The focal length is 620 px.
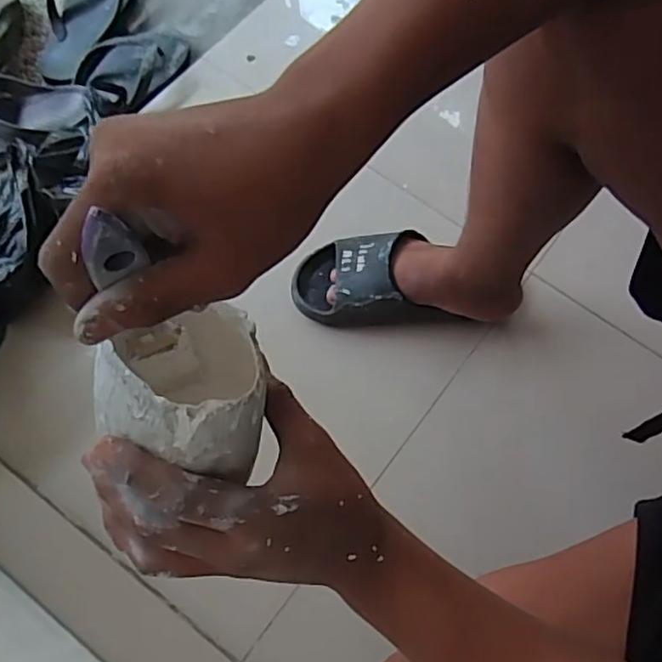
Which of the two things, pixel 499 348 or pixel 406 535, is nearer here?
pixel 406 535

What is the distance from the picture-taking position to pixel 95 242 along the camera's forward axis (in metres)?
0.236

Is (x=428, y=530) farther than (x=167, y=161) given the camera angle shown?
Yes

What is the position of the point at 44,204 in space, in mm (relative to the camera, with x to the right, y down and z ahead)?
(-329, -146, 779)

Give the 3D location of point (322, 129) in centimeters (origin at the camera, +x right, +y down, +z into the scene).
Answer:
(-0.2, -8.1, 25.9)

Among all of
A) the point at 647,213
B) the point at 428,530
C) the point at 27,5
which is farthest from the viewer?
the point at 27,5

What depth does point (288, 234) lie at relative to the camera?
0.273m

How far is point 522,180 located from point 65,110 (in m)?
0.692

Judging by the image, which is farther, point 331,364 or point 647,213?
point 331,364

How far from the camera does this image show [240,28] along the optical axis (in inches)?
38.76

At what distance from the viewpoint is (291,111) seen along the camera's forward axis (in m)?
0.259

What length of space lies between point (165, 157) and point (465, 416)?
605 millimetres

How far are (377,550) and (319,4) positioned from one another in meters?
0.924

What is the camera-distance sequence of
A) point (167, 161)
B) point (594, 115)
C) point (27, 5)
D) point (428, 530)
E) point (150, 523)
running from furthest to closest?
point (27, 5)
point (428, 530)
point (594, 115)
point (150, 523)
point (167, 161)

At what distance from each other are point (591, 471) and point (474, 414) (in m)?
0.169

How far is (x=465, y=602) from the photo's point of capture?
34.2 cm

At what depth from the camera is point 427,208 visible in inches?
33.77

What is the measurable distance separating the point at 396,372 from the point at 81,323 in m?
0.562

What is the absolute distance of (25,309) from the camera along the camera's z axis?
0.826 meters

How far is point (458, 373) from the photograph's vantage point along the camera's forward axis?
0.781 meters

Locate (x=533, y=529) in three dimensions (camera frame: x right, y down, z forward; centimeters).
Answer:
(26.3, 25.7, 76.5)

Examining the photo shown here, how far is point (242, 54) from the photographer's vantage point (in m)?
0.980

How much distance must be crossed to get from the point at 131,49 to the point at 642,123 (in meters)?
0.829
